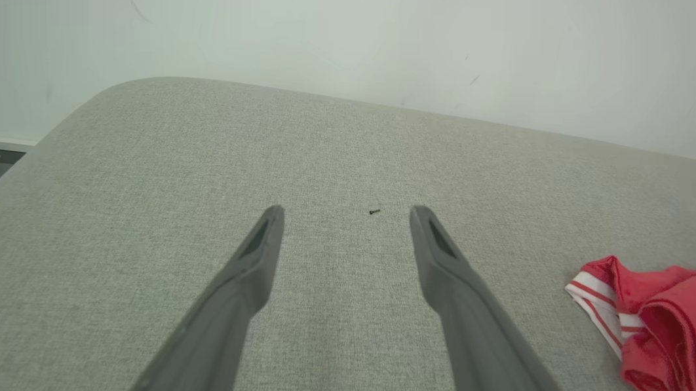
From the look of it, point (98,118) is 12 inches from the camera.
The estimated depth of point (301,164) from the camera is 11 inches.
As the crow flies, point (385,255) to point (615,342) is 6 inches.
Point (385,255) lies at roughly 9 inches from the camera.
Looking through the camera, point (615,342) is about 8 inches away.
Looking through the camera, point (409,367) is about 7 inches away.
Point (428,19) and point (329,244) differ in depth, and the closer of them is point (329,244).
